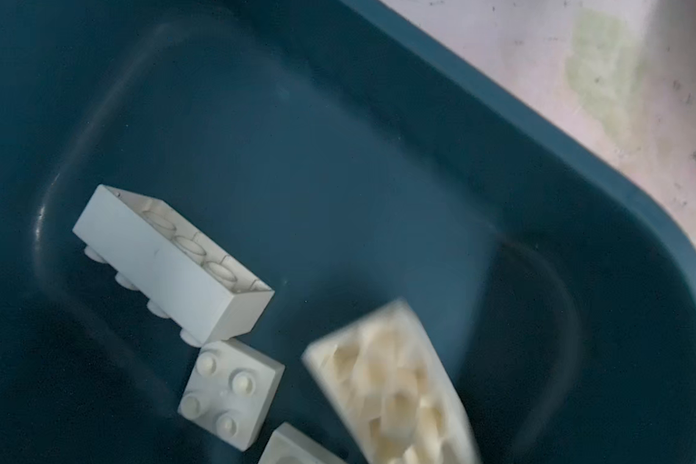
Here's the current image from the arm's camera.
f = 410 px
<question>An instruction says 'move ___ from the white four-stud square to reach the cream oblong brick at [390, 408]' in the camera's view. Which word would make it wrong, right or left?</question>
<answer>Left</answer>
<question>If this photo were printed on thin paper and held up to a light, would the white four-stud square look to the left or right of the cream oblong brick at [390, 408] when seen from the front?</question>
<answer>Left</answer>
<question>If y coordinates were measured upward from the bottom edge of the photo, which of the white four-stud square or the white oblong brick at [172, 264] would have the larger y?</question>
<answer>The white oblong brick</answer>
